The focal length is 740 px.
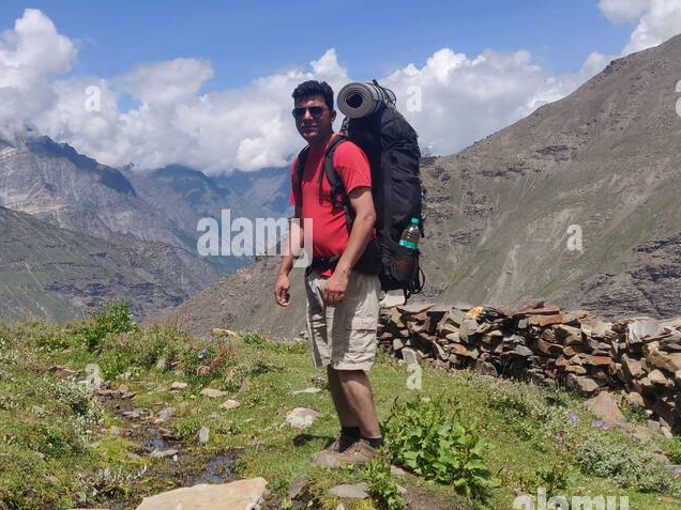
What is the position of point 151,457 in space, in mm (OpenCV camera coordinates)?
(-2583, 2763, 9744)

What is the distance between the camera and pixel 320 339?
817cm

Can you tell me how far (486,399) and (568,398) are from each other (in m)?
2.71

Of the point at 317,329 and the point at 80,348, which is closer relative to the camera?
the point at 317,329

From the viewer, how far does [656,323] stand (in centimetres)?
1433

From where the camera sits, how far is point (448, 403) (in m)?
11.3

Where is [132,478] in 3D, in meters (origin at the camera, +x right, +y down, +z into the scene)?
(-2.45, 2.63, 8.34)

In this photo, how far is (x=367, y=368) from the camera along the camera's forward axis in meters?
7.94

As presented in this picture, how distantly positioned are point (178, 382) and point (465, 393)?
601 cm

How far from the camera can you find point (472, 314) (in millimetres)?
17155

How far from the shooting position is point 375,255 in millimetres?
7766

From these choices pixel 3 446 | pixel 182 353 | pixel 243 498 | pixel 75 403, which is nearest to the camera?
pixel 243 498

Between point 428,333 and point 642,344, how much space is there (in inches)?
197

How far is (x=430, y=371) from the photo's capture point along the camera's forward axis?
1546 centimetres

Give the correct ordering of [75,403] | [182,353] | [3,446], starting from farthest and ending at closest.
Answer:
[182,353] → [75,403] → [3,446]

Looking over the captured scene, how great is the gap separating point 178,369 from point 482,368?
21.7 ft

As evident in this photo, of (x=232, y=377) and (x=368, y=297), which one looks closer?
(x=368, y=297)

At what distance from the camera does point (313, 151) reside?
8.29 metres

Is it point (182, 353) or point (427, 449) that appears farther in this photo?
point (182, 353)

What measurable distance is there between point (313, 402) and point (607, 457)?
4404 millimetres

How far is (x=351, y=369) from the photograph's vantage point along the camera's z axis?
793 cm

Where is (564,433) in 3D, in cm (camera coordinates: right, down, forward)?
(312, 252, 1070)

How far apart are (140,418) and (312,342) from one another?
553 cm
